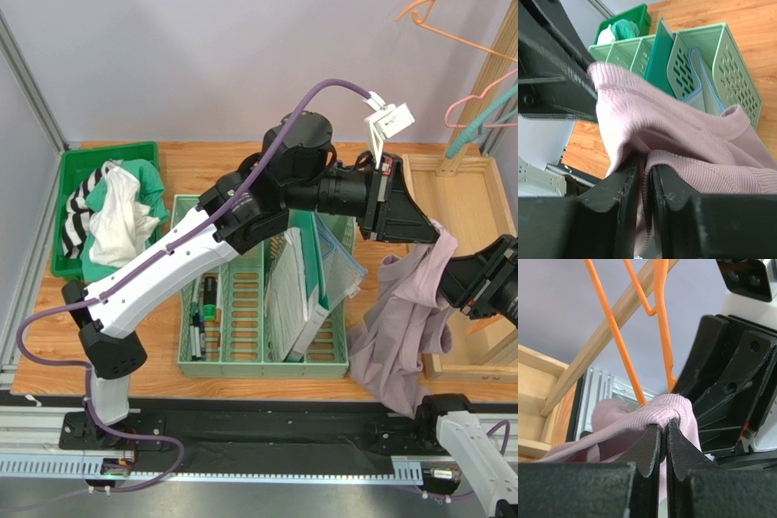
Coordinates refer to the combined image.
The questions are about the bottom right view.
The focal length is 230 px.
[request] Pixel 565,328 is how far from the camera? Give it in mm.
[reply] 611 mm
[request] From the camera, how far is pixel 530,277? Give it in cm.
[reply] 50.0 cm
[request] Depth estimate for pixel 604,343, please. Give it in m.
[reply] 0.385 m
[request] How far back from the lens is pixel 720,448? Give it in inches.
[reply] 7.6 in
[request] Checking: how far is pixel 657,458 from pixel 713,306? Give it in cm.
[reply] 55.5 cm
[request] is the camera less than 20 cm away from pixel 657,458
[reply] yes
